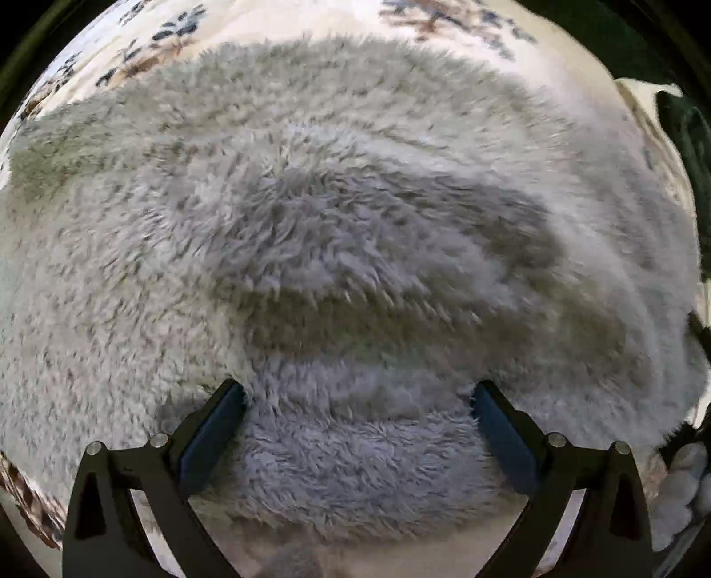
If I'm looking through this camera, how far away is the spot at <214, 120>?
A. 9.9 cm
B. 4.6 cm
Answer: A
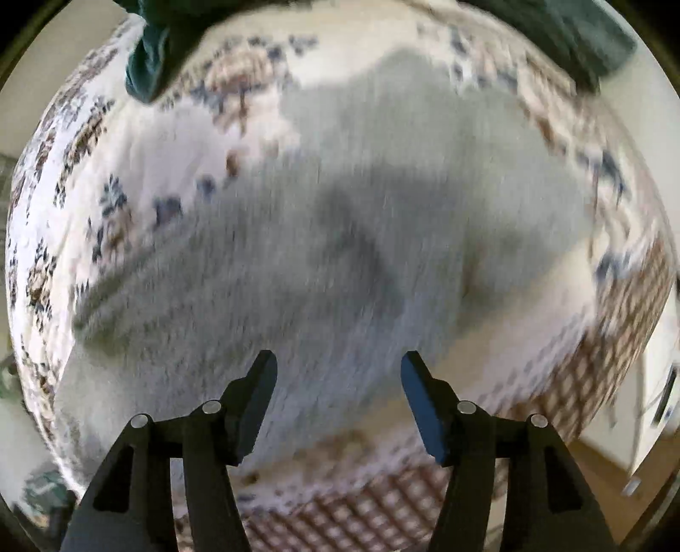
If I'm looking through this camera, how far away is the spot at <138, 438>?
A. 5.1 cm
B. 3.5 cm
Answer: A
